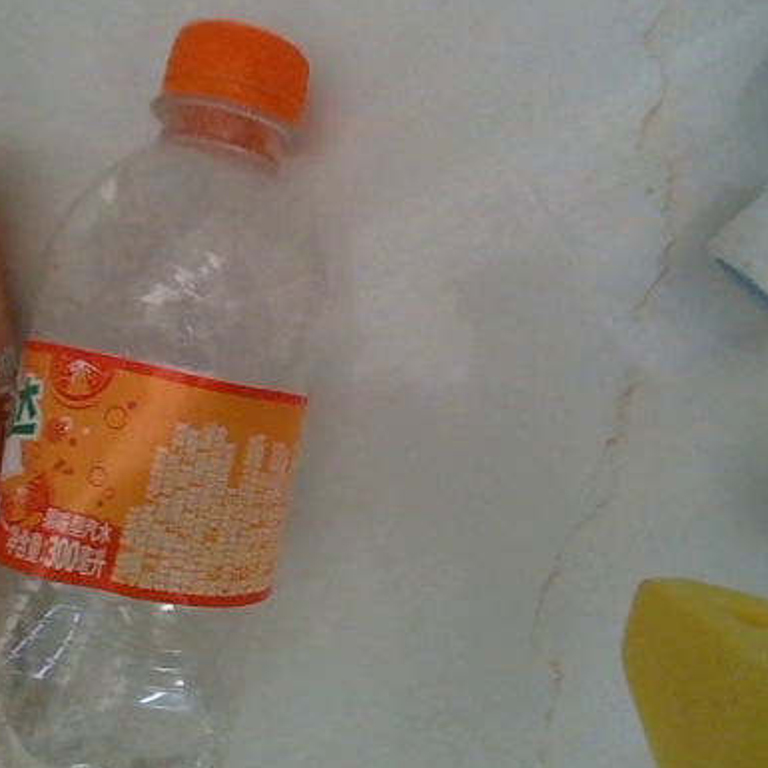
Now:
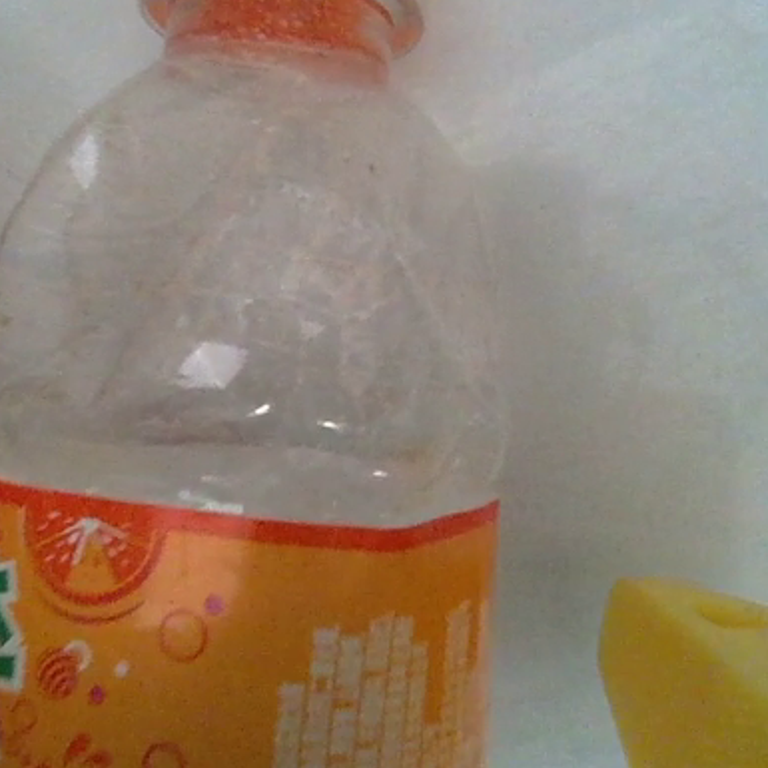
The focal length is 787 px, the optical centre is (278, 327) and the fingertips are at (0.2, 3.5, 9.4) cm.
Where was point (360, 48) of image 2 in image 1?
[260, 151]
